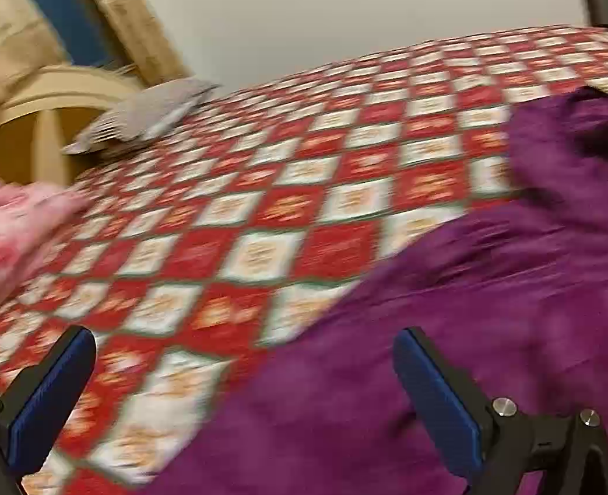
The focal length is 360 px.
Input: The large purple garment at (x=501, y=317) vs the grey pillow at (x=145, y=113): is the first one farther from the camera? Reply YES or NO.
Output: NO
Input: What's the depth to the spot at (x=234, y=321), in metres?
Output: 0.340 m, roughly.
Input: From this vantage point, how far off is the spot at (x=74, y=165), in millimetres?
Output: Close to 1155 mm.
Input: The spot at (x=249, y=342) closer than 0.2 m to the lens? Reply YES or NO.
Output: NO
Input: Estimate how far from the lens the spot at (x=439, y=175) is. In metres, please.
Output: Looks like 0.410 m.
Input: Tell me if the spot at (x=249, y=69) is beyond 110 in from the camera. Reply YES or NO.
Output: NO
